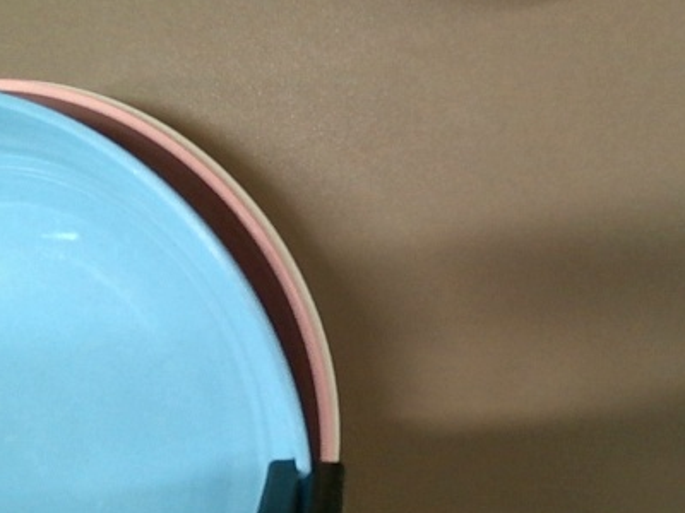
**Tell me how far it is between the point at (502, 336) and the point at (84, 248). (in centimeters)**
12.0

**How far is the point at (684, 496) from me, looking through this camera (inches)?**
7.6

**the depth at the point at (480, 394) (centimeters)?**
20.0

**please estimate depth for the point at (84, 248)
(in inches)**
6.8

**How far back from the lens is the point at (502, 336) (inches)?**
7.8

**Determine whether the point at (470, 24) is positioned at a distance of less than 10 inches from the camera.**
Yep.

